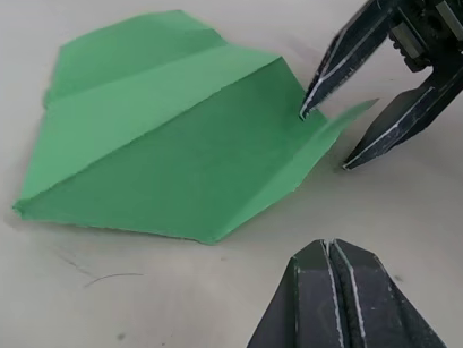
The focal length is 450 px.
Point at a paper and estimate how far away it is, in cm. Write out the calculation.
Position in the image: (173, 134)
Endpoints: (45, 98), (307, 173)
Span in pixels = √((307 - 45)² + (173 - 98)²) = 273 px
Physical span ≈ 11.7 cm
Depth = focal length × physical span / span in pixels = 450 × 11.7 / 273 = 19.3 cm
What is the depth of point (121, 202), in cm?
16.7
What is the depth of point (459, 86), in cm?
20.4
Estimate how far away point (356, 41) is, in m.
0.199
